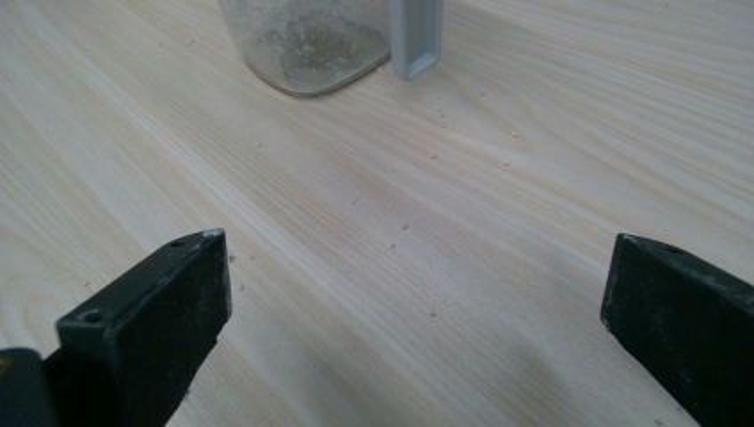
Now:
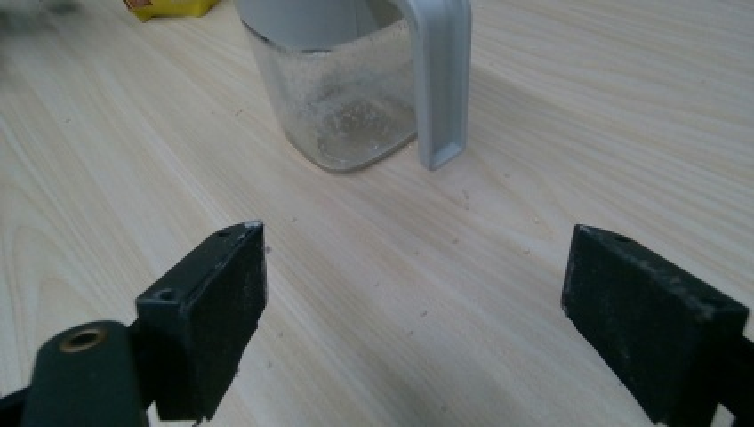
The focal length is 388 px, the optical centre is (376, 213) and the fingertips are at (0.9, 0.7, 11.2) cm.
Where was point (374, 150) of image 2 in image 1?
[342, 72]
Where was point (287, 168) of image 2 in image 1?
[248, 95]
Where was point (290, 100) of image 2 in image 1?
[249, 28]
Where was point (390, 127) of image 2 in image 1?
[358, 46]
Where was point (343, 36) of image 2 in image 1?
out of view
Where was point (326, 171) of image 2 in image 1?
[291, 97]
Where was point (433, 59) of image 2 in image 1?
out of view
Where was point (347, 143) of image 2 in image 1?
[313, 65]
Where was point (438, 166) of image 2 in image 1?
[413, 76]
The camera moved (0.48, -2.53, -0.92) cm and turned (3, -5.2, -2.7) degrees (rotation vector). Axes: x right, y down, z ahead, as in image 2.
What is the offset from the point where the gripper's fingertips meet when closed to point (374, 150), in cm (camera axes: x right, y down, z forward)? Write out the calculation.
In image 1: (342, 72)
Lens distortion: small
With the camera's turn undone = (342, 72) rotated by (-3, 5.2, 2.7) degrees = (384, 94)
Shift in y = 94 − 150 = -56 px
Pixels from centre = 94 − 213 = -119 px
Depth = (focal length × move down − pixels from centre × move ahead) / shift = (388 × (-2.53) − (-119) × (-0.92)) / (-56) = (-981.64 − 109.48) / (-56) = -1091.12 / (-56) = 19.5 cm
Right of the camera = (x − centre x) × depth / focal length = (374 − 376) × 19.5 / 388 = -0.1 cm
Down from the camera = (y − centre y) × depth / focal length = (150 − 213) × 19.5 / 388 = -3.2 cm
From the fingertips = (right, down, depth) − fingertips = (-0.1, -3.2, 19.5) − (0.9, 0.7, 11.2) = (-1.0, -3.9, 8.3) cm
Between the fingers? no
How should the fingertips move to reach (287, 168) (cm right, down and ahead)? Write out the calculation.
In image 1: (248, 95)
Lens distortion: small
With the camera's turn undone = (248, 95) rotated by (-3, 5.2, 2.7) degrees = (292, 115)
Shift in y = 115 − 168 = -53 px
Pixels from centre = 115 − 213 = -98 px
Depth = (focal length × move down − pixels from centre × move ahead) / shift = (388 × (-2.53) − (-98) × (-0.92)) / (-53) = (-981.64 − 90.16) / (-53) = -1071.8 / (-53) = 20.2 cm
Right of the camera = (x − centre x) × depth / focal length = (287 − 376) × 20.2 / 388 = -4.6 cm
Down from the camera = (y − centre y) × depth / focal length = (168 − 213) × 20.2 / 388 = -2.3 cm
From the fingertips = (right, down, depth) − fingertips = (-4.6, -2.3, 20.2) − (0.9, 0.7, 11.2) = (-5.5, -3.0, 9.0) cm
Between the fingers? no
